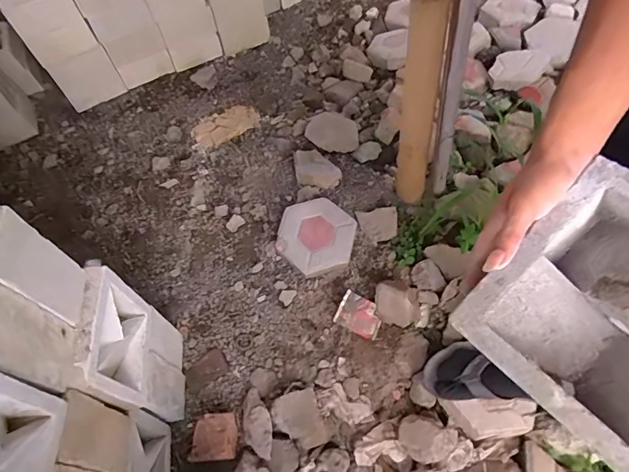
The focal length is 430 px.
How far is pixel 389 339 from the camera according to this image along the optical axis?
3.412 ft

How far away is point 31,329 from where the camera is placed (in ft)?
1.937

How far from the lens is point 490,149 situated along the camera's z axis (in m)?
1.291

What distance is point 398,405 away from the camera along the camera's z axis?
37.66 inches

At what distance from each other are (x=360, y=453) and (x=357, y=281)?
40.4cm

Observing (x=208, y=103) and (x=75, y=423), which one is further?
(x=208, y=103)

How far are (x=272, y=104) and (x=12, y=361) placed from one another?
1186mm

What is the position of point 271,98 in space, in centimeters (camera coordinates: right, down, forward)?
(-15.5, -49.0, 153.9)

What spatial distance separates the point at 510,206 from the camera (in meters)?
0.376

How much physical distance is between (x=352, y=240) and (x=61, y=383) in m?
0.722

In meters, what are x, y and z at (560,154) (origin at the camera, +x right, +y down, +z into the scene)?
(0.213, -0.071, 0.374)

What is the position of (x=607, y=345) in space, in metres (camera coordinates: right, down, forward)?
(0.260, 0.098, 0.383)

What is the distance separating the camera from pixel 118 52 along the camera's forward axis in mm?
1452

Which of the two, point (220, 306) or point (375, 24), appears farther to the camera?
point (375, 24)

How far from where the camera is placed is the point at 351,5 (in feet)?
6.432

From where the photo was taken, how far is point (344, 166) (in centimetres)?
132.7

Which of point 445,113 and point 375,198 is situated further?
point 375,198

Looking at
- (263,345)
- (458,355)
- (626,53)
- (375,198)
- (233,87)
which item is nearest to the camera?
(626,53)

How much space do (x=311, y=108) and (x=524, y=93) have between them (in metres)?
0.720

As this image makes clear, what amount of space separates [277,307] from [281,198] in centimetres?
34.1

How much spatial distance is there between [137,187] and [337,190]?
0.639 m

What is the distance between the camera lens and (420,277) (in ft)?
3.514

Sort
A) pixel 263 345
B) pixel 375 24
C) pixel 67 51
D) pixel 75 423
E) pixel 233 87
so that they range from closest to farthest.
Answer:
pixel 75 423 < pixel 263 345 < pixel 67 51 < pixel 233 87 < pixel 375 24
